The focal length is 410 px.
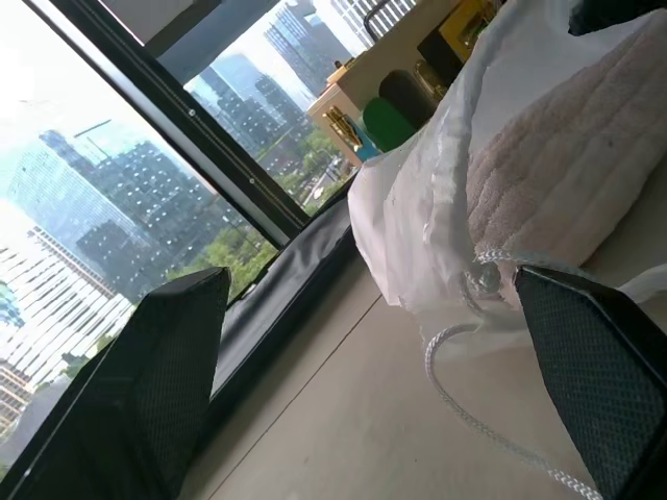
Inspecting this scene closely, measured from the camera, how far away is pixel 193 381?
78 mm

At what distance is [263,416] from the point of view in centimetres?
29.9

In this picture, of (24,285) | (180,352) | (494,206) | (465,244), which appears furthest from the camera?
(24,285)

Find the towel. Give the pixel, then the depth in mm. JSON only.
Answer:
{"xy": [567, 173], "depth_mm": 153}

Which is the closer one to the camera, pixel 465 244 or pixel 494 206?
pixel 465 244

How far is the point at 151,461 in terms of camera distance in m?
0.06

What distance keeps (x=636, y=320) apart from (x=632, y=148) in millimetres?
115

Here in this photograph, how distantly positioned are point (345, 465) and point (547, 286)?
0.14 meters

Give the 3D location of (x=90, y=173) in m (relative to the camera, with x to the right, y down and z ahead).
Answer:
(-0.778, -0.250, 1.296)

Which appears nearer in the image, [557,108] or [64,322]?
[557,108]

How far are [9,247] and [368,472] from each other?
55.67 inches

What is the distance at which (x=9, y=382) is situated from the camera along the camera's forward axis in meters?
1.16

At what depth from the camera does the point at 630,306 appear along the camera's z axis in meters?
0.07

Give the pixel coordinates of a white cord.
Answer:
(449, 399)

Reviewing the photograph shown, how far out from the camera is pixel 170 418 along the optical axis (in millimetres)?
68

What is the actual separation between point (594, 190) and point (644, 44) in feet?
0.23

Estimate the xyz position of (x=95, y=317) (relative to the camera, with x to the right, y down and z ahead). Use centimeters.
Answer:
(-75.9, 20.7, 129.3)

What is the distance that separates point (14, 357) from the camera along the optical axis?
117.5 centimetres

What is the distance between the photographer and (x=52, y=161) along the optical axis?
1246mm
